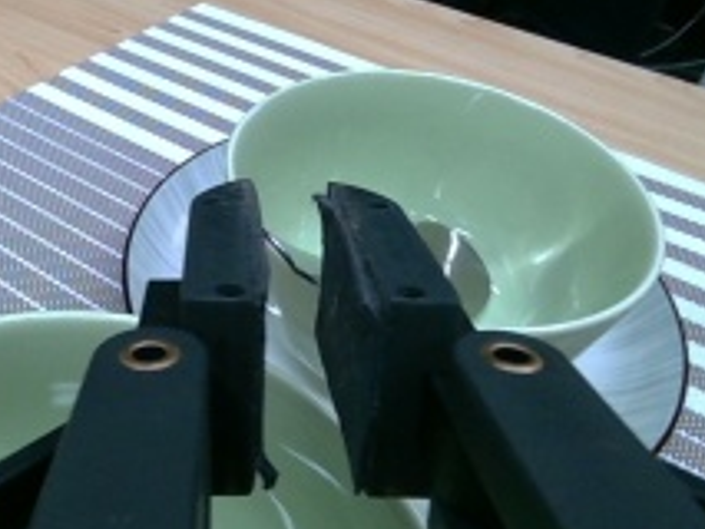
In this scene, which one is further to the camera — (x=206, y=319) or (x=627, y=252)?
(x=627, y=252)

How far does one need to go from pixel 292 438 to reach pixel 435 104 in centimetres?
17.3

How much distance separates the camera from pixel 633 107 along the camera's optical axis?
422 mm

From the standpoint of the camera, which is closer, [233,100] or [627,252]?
[627,252]

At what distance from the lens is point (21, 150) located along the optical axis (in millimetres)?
309

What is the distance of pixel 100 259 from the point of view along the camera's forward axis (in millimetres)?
266

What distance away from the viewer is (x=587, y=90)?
430 mm

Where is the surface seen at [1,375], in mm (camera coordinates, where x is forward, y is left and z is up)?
(124, 64, -21)

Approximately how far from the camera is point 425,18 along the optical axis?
18.83 inches

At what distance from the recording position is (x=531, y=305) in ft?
0.785

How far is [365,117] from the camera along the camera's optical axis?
10.14 inches

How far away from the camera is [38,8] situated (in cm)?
41.5

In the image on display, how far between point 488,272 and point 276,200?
75mm

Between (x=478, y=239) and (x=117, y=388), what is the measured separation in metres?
0.210

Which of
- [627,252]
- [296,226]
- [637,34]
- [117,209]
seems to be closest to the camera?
[627,252]

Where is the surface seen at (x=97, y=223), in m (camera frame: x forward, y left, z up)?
(0.282, 0.104, 0.017)

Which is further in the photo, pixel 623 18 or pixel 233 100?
pixel 623 18

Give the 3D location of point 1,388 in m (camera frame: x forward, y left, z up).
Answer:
(0.125, 0.064, -0.023)

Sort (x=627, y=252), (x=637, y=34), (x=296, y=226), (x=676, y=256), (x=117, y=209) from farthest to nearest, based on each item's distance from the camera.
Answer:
(x=637, y=34), (x=676, y=256), (x=117, y=209), (x=296, y=226), (x=627, y=252)

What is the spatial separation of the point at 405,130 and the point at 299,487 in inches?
6.35

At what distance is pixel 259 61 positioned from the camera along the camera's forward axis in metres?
0.401

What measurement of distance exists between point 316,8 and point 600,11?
1357mm
